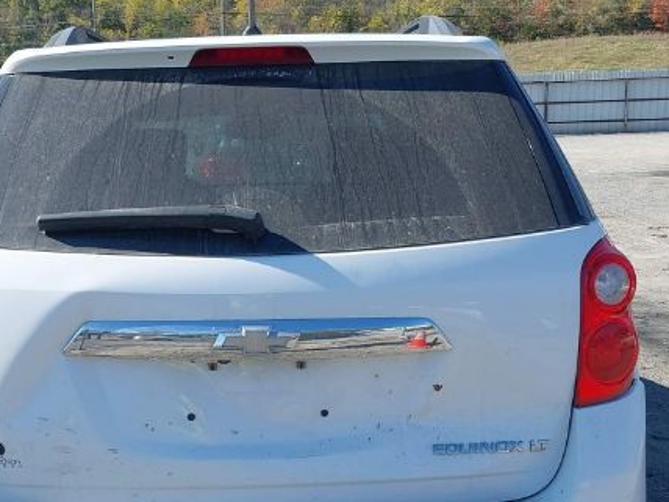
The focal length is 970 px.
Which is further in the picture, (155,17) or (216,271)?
(155,17)

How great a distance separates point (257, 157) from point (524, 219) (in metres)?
0.70

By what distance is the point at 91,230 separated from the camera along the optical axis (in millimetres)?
2390

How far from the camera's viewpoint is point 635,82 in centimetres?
4063

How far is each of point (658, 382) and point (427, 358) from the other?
14.4 feet

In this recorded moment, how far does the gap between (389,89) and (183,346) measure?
2.98 ft

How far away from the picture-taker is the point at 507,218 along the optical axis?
253cm

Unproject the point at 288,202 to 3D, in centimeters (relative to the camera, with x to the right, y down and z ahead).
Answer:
(-12, -12, 248)

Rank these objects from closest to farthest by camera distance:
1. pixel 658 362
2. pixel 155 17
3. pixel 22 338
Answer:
pixel 22 338, pixel 658 362, pixel 155 17

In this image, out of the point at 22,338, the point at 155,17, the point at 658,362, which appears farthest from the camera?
the point at 155,17

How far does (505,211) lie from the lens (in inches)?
99.9

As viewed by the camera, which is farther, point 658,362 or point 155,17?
point 155,17

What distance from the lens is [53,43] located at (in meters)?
2.99

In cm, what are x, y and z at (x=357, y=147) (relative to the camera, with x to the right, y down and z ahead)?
(6, -27, 257)

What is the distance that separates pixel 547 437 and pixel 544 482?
0.11 meters

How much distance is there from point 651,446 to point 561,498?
2996 millimetres

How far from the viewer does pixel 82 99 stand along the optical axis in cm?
261

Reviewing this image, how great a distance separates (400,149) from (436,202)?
0.18m

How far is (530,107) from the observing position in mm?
2763

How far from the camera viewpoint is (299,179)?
2514 mm

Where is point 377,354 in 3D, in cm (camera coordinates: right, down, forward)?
(10, 25, 235)

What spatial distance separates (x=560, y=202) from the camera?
8.58 feet

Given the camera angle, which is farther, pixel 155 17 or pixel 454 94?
pixel 155 17
